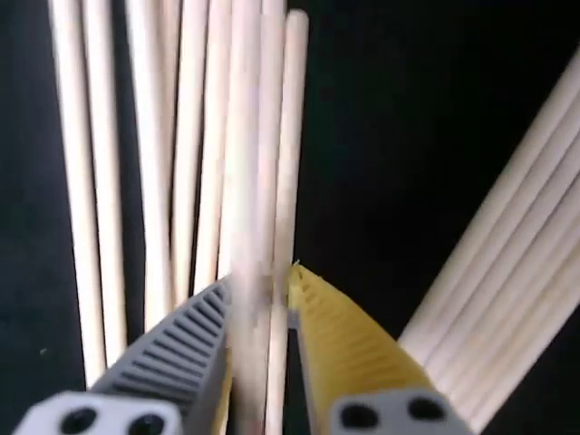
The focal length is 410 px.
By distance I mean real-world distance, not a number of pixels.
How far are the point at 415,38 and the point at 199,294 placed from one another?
81mm

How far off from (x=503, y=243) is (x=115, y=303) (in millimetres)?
107

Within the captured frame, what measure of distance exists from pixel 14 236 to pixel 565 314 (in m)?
0.154

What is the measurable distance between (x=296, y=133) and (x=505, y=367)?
9.2cm

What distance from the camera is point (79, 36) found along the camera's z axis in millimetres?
96

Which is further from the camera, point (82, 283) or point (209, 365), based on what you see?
point (82, 283)

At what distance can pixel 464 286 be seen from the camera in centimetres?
11.4

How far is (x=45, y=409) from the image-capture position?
0.070 m

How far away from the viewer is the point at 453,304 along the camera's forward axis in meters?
0.115

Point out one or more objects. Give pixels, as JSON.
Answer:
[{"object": "chopstick", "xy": [248, 181]}]

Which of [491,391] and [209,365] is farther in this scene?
[491,391]

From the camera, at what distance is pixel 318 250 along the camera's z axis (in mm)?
111

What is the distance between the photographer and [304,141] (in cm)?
10.1

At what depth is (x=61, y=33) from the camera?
3.77 inches

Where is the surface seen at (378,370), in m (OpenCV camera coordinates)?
(0.021, 0.033, 0.087)

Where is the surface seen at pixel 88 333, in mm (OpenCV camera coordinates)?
(-56, 35, 120)

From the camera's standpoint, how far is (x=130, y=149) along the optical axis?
10.3 centimetres

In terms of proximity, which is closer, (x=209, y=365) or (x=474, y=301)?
(x=209, y=365)
